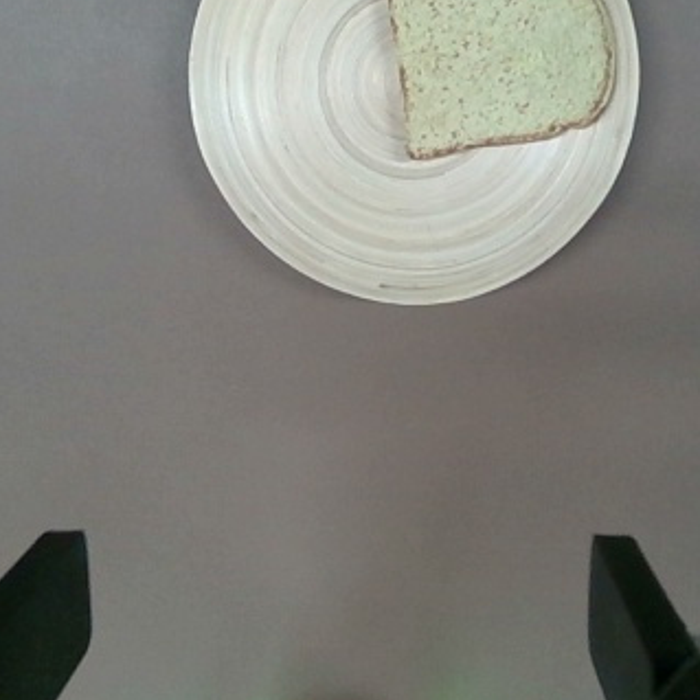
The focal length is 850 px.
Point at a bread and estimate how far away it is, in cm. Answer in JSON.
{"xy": [505, 55], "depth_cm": 56.3}
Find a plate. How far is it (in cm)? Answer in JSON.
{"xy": [295, 88], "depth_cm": 59.4}
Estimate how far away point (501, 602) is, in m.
0.690
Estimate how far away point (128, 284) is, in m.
0.645
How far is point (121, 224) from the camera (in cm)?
63.6
